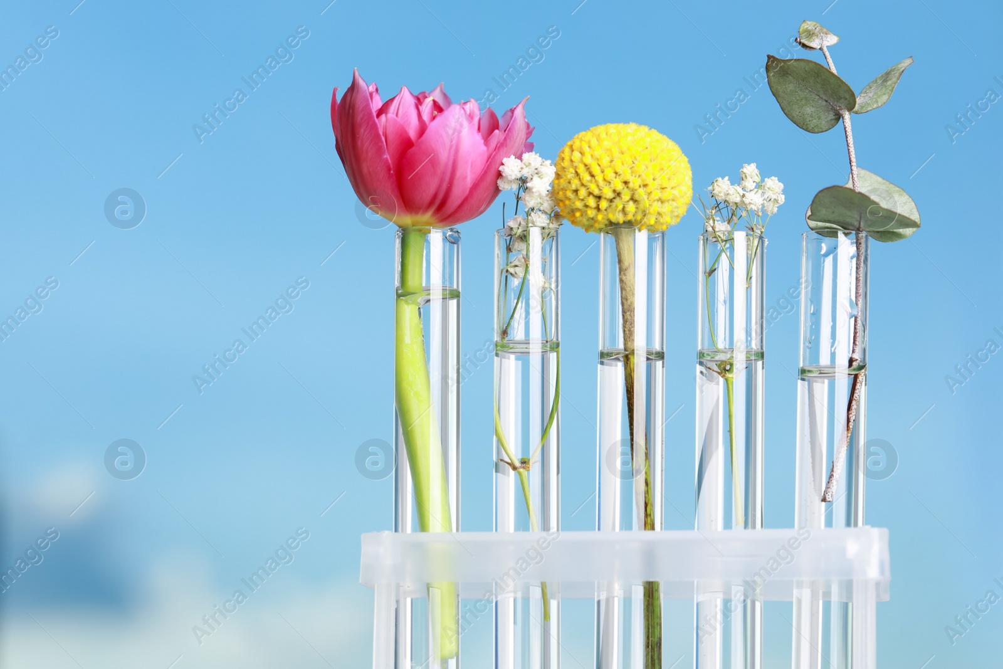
Judging by the image, how wide do you think the pale green stem @ [421, 426] is? A rough figure will do. Reply in plain English. -> Around 0.01 metres across.
From where this photo was taken, how far away is the pink petal @ [365, 148]? A rough figure will do. Reply in plain English. -> 0.34 metres or so.
Give an estimate of the overall length of the pink petal @ [365, 148]. A rough figure will do. Reply in plain English. -> Probably 0.04 metres.
need width of the yellow craspedia flower @ [622, 179]
A rough figure will do. Reply in plain English. -> Probably around 0.03 metres.
Not the length, the width: how wide is the pink tulip flower @ [424, 152]? A rough figure will do. Reply in plain English. -> 0.05 metres wide.
